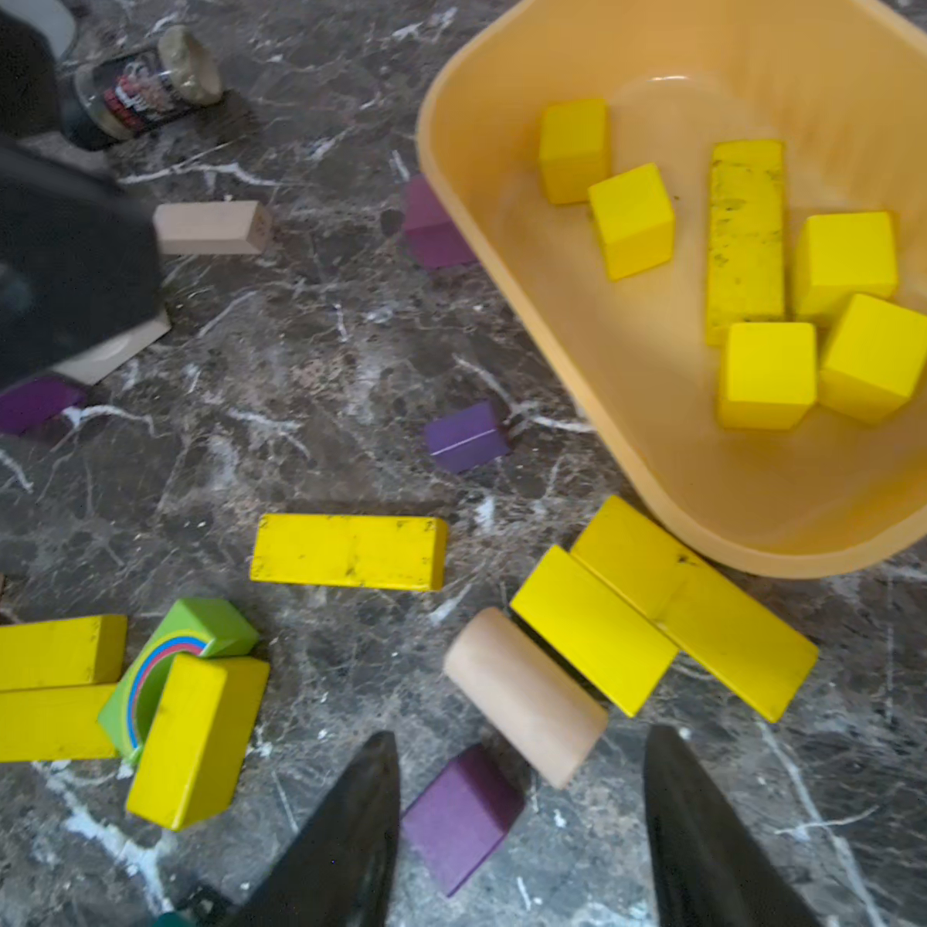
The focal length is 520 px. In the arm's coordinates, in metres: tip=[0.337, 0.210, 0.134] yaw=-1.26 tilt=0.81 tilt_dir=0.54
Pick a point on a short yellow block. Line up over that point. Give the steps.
Short yellow block: at (376, 551)
Spot straight below the gripper: (585, 701)
Gap right in the image ≈ -0.092 m
Gap up in the image ≈ 0.054 m
Image right, in the arm's axes = (cos(yaw), sin(yaw)) = (cos(-1.26), sin(-1.26)) = (0.306, -0.952)
Image up, in the arm's axes = (-sin(yaw), cos(yaw)) = (0.952, 0.306)
Move = gap right * image right + gap up * image up = -0.092 * (0.306, -0.952) + 0.054 * (0.952, 0.306) = (0.023, 0.104) m
New position = tip + move = (0.337, 0.210) + (0.023, 0.104) = (0.360, 0.314) m
Distance to move = sqrt(0.023^2 + 0.104^2) = 0.107 m
Lined up already (within 0.02 m)? 0.107 >= 0.02, so no
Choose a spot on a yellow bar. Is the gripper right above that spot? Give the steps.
Yellow bar: at (46, 654)
Spot straight below the gripper: (585, 701)
Gap right in the image ≈ -0.264 m
Gap up in the image ≈ 0.010 m
Image right, in the arm's axes = (cos(yaw), sin(yaw)) = (cos(-1.26), sin(-1.26)) = (0.306, -0.952)
Image up, in the arm's axes = (-sin(yaw), cos(yaw)) = (0.952, 0.306)
Move = gap right * image right + gap up * image up = -0.264 * (0.306, -0.952) + 0.010 * (0.952, 0.306) = (-0.071, 0.254) m
New position = tip + move = (0.337, 0.210) + (-0.071, 0.254) = (0.266, 0.464) m
Distance to move = sqrt((-0.071)^2 + 0.254^2) = 0.264 m
Lined up (within 0.02 m)? 0.264 >= 0.02, so no
